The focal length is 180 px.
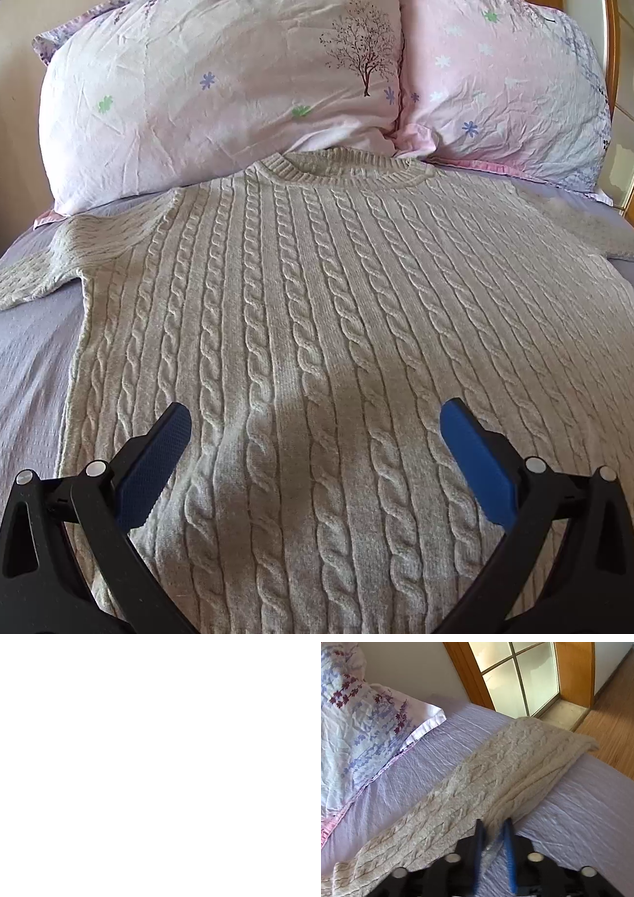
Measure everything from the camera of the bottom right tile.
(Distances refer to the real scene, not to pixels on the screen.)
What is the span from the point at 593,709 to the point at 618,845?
149.0 cm

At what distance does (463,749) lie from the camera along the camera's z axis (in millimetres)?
193

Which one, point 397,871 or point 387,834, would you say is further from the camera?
point 387,834

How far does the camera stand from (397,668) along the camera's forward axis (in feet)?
1.039

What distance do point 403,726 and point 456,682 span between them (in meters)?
0.271

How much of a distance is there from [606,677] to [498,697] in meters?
1.272

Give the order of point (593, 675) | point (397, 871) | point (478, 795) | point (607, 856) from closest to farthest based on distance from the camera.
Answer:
point (397, 871)
point (607, 856)
point (478, 795)
point (593, 675)

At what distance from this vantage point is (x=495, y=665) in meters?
0.817

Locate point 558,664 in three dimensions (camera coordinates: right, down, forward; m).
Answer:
(0.582, -0.809, 1.045)

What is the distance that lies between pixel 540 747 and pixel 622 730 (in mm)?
1274

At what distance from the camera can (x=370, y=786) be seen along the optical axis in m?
0.222

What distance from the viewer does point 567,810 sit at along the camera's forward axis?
4.63 inches

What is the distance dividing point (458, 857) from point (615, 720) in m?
1.476

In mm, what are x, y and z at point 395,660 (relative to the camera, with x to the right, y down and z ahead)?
(-187, -244, 303)

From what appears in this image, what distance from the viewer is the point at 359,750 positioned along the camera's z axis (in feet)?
0.665

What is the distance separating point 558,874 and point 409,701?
0.256 metres

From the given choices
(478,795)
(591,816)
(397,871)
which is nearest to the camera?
(397,871)

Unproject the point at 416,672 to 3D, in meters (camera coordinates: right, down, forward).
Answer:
(-0.147, -0.227, 0.349)

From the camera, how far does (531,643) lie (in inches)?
33.38

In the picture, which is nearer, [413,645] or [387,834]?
[387,834]

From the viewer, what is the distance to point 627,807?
0.318 ft

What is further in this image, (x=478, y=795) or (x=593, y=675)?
(x=593, y=675)

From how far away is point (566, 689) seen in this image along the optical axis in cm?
117.8
